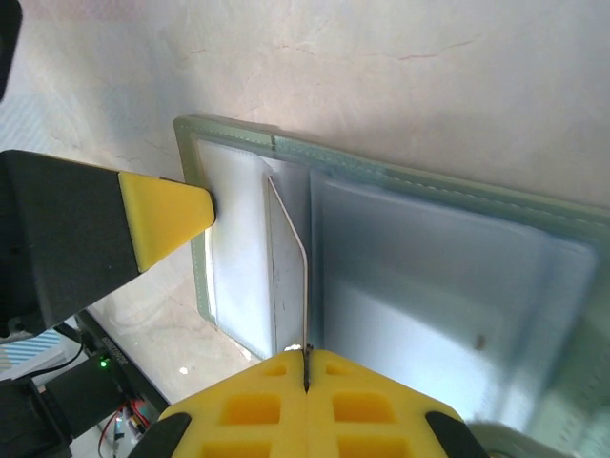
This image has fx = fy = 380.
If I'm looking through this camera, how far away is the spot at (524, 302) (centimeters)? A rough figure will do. 9 cm
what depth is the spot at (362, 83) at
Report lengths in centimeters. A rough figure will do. 10 cm
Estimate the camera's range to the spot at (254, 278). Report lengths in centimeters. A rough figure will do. 16 cm
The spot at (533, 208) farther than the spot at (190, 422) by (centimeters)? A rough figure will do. 2 cm
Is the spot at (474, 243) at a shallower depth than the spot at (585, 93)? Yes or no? No
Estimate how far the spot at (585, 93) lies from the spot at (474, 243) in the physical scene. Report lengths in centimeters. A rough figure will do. 4 cm
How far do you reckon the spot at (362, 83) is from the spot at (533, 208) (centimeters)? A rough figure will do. 5 cm
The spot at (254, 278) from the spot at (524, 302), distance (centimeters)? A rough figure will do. 10 cm
